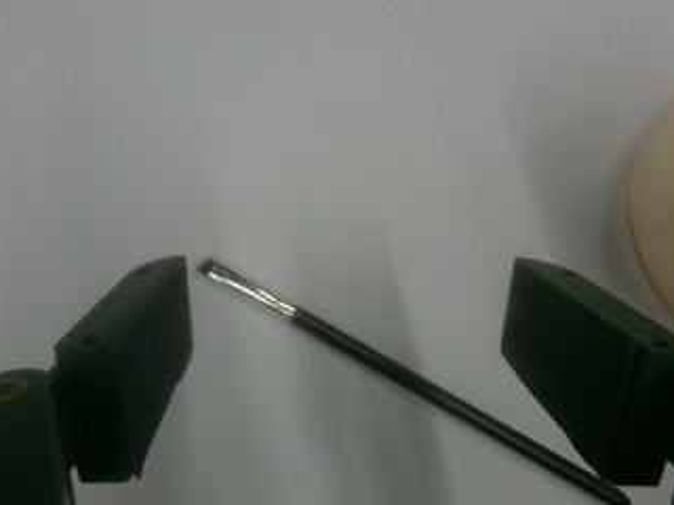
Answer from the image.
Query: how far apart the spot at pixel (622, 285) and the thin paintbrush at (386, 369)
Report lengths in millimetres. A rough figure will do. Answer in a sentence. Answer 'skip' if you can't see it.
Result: Measured in 3D, the distance from the spot at pixel (622, 285) to the thin paintbrush at (386, 369) is 88 mm.
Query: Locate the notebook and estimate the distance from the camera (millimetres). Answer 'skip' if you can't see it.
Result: skip
